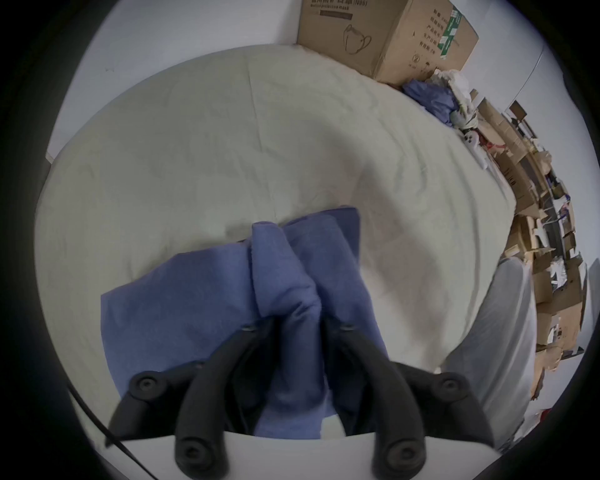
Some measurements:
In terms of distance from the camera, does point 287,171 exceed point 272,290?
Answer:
yes
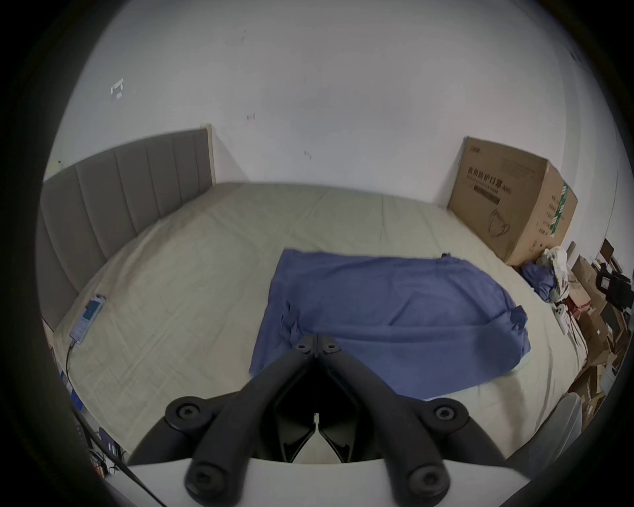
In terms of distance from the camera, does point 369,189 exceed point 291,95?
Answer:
yes
